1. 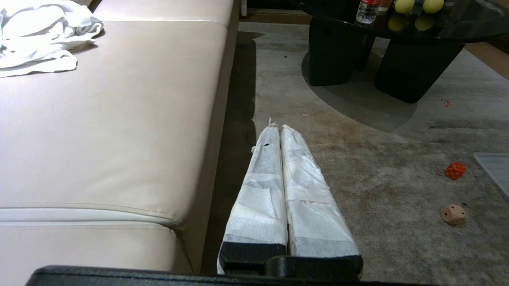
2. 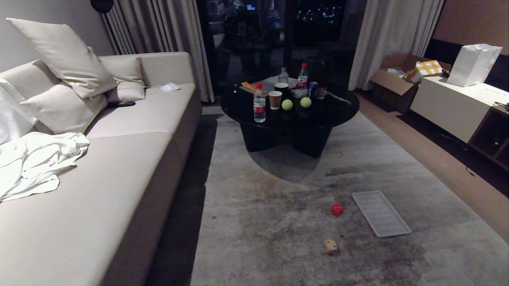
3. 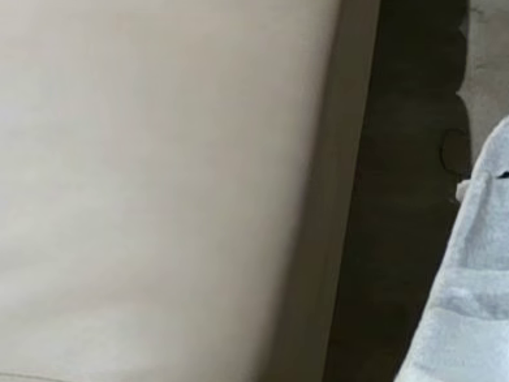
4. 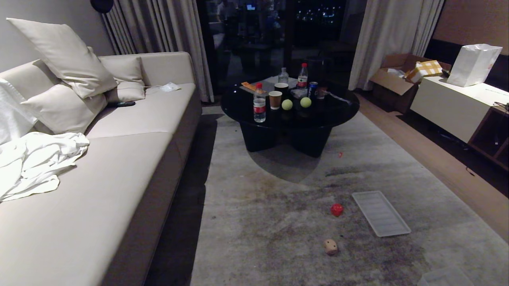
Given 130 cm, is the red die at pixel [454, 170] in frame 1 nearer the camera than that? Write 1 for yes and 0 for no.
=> 1
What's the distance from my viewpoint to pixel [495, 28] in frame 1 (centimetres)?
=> 90.6
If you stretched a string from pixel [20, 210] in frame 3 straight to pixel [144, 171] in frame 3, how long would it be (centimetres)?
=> 6.2
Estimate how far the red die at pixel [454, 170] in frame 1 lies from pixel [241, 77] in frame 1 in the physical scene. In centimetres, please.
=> 106.9
